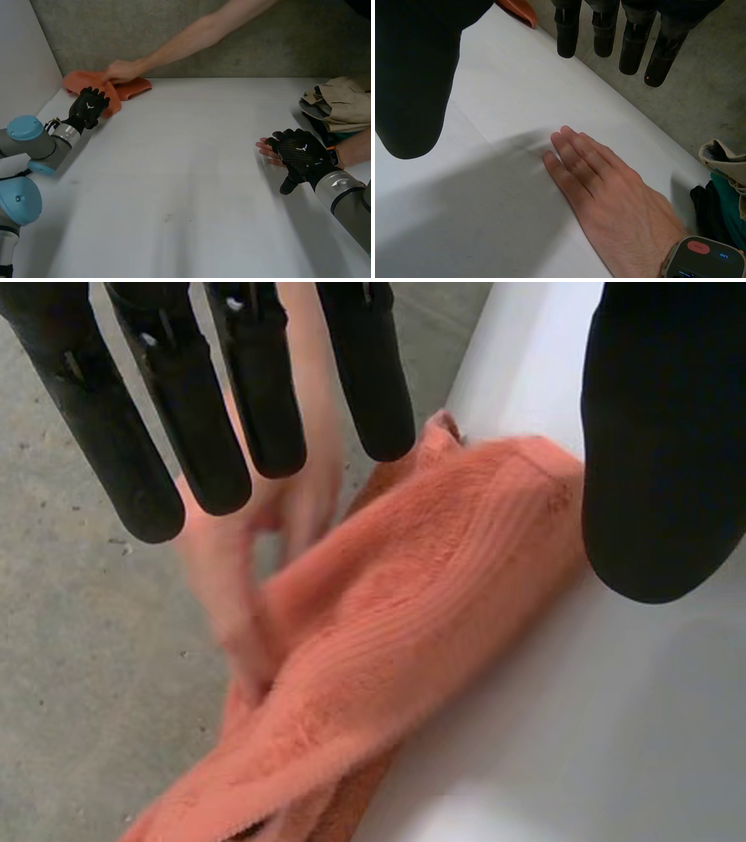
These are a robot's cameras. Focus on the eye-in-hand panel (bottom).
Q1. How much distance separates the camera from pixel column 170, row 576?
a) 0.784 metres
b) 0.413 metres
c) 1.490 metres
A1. b)

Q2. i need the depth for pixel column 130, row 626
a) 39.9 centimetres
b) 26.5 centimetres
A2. a)

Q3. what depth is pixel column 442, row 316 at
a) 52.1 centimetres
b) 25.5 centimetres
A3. a)

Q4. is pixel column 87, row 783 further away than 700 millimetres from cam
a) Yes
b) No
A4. b)

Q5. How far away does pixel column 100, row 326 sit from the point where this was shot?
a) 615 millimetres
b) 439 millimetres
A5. b)

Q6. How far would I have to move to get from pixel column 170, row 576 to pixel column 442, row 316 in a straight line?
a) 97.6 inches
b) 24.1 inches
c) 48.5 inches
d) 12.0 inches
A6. d)

